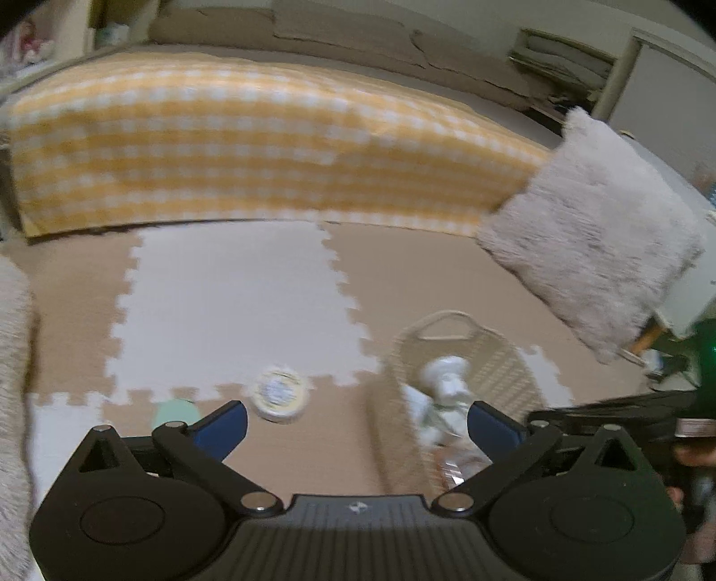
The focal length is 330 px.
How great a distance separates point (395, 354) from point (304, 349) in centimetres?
13.5

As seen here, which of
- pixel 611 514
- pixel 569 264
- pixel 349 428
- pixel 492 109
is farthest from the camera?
pixel 492 109

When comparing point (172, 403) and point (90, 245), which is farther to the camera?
point (90, 245)

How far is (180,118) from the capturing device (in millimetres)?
309

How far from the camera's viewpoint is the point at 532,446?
0.080 m

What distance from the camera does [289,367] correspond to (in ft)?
1.103

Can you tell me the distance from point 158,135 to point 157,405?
326 millimetres

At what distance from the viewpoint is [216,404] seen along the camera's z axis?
0.287 meters

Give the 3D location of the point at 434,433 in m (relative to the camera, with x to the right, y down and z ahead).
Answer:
(0.074, 0.104, 0.302)

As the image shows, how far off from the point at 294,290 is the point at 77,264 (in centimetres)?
32.1

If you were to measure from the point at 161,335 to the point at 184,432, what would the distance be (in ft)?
0.892

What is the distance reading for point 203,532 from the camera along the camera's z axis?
0.047m

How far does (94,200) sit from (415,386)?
50.3cm

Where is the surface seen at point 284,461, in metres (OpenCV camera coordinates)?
(-0.064, 0.120, 0.271)

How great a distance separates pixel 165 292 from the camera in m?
0.352

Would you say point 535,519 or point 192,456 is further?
point 192,456

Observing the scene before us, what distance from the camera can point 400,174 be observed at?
47.7cm

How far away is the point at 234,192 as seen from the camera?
435 mm

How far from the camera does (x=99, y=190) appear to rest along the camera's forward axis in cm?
33.8

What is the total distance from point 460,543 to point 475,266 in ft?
1.859

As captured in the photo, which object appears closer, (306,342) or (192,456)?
(192,456)

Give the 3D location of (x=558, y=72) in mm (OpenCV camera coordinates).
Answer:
(1105, -1389, 1176)

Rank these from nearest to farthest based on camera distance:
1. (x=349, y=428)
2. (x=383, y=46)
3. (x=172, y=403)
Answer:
1. (x=172, y=403)
2. (x=349, y=428)
3. (x=383, y=46)
